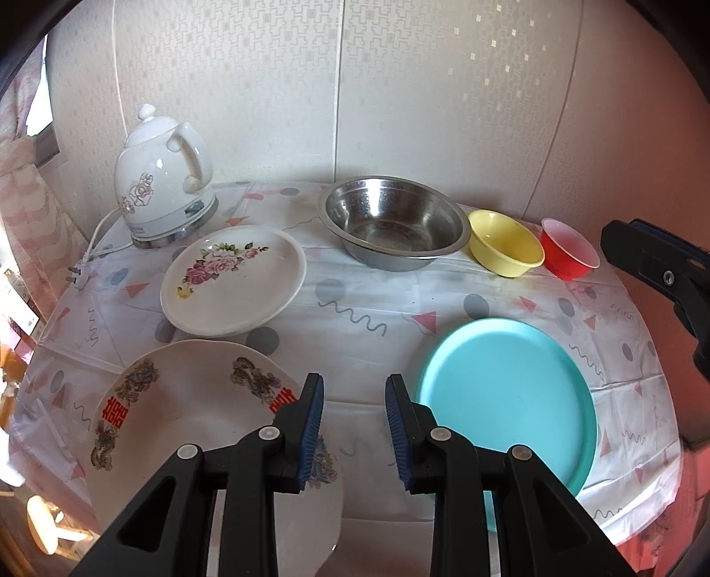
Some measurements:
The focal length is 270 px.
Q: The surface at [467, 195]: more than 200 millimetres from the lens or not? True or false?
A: true
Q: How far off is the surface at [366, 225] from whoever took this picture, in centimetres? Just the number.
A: 35.2
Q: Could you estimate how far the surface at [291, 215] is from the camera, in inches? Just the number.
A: 14.1
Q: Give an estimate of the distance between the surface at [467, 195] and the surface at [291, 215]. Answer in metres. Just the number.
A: 0.323
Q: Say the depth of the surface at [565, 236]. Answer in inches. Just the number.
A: 13.5
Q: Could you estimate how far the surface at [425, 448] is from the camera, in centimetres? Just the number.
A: 7.5
